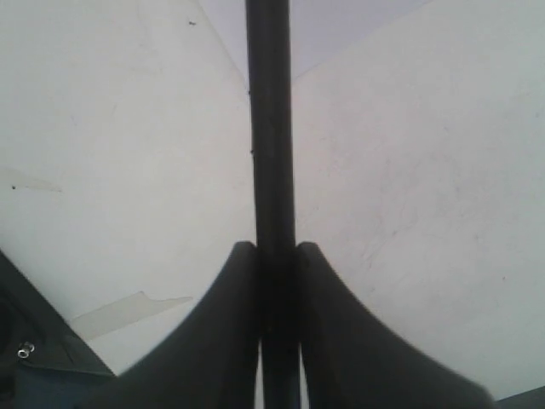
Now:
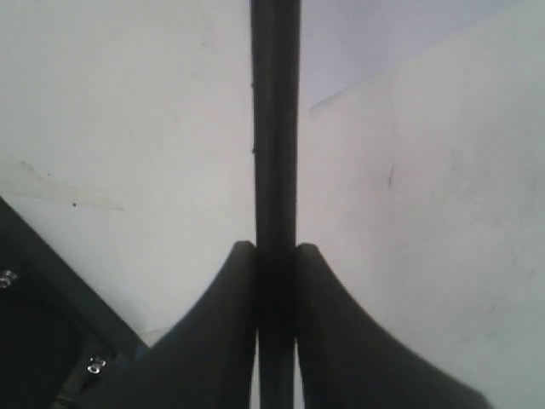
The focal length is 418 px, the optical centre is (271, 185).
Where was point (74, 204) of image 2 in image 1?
[13, 187]
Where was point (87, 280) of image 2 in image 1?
[17, 265]
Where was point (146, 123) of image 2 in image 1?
[91, 112]
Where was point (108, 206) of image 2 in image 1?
[47, 189]
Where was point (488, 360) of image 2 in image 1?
hidden
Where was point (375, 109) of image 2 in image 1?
hidden
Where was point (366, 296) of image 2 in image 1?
hidden
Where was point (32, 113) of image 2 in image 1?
out of view
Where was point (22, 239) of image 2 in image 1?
out of view
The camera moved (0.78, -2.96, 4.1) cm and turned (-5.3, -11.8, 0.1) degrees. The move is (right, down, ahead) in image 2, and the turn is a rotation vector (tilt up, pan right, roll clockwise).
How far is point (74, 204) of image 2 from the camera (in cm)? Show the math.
Match in image 1: (13, 187)
Lens distortion: small
Corrected for the turn = (13, 187) rotated by (5.3, 11.8, -0.1) degrees = (119, 150)
Parallax in y = 150 - 204 = -54 px
Pixels from centre = 150 - 185 = -35 px
Depth = (focal length * move down - pixels from centre * move ahead) / parallax = (418 * (-2.96) - (-35) * 4.1) / (-54) = (-1237.28 - (-143.5)) / (-54) = -1093.78 / (-54) = 20.3 cm
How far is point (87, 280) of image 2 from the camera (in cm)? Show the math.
Match in image 1: (17, 265)
Lens distortion: small
Corrected for the turn = (17, 265) rotated by (5.3, 11.8, -0.1) degrees = (126, 220)
Parallax in y = 220 - 280 = -60 px
Pixels from centre = 220 - 185 = 35 px
Depth = (focal length * move down - pixels from centre * move ahead) / parallax = (418 * (-2.96) - 35 * 4.1) / (-60) = (-1237.28 - 143.5) / (-60) = -1380.78 / (-60) = 23.0 cm
